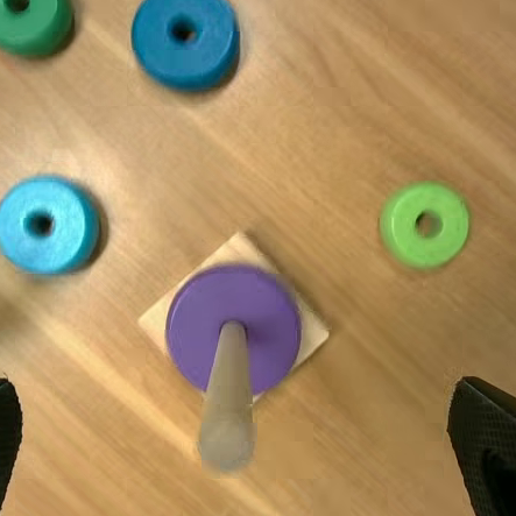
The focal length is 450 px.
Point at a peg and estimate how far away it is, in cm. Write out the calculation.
Position in the image: (228, 382)
Endpoints: (204, 397), (252, 397)
Apparent size = 252 − 204 = 48 px
Actual size ≈ 1.5 cm
Distance from the camera = focal length × actual size / apparent size = 450 × 1.5 / 48 = 14.1 cm
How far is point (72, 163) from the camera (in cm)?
29.4
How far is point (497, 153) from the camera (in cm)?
29.1
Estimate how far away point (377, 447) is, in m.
0.29
